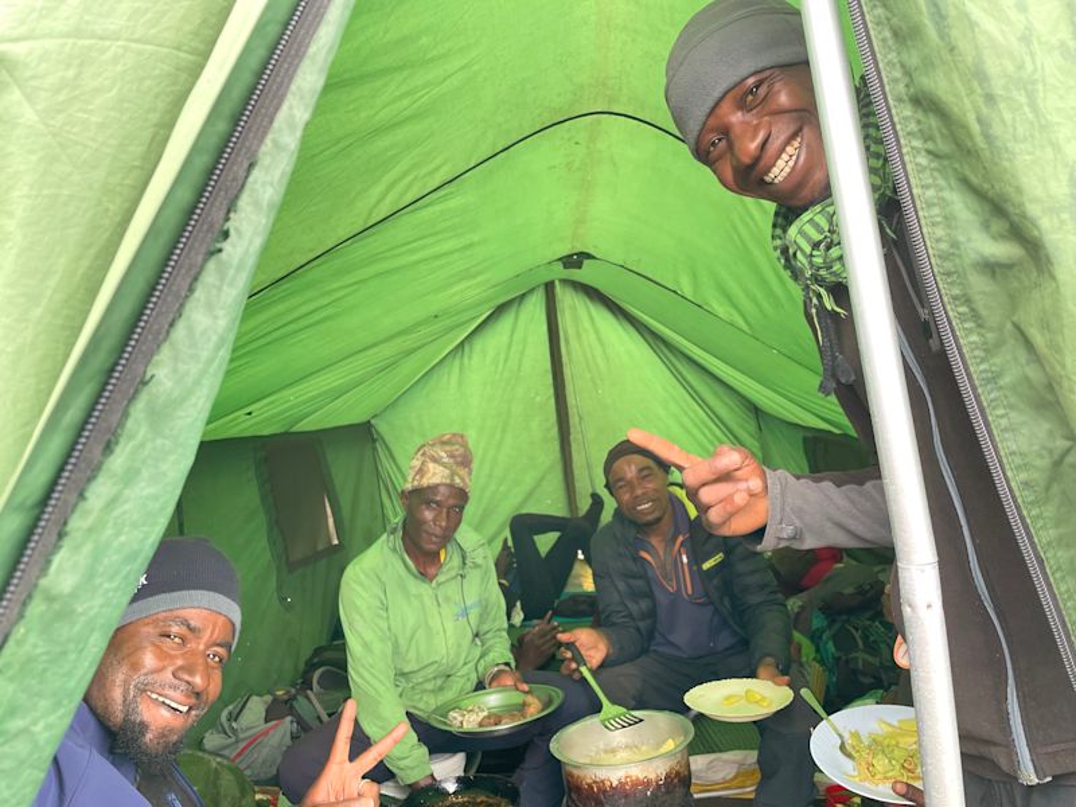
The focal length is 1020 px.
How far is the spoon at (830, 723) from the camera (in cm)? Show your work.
Opposite edges: (802, 687), (852, 756)
Physical size across the line of sight: about 17.1 cm
Apparent size = sqrt((852 - 802)^2 + (756 - 687)^2) = 85 px
Distance from the camera = focal length * physical size / apparent size = 1020 * 17.1 / 85 = 205.2 cm
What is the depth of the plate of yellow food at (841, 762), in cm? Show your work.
Opposite edges: (819, 723), (914, 723)
Physical size across the line of sight: about 18.9 cm
Apparent size = 914 - 819 = 95 px
Distance from the camera = focal length * physical size / apparent size = 1020 * 18.9 / 95 = 202.9 cm
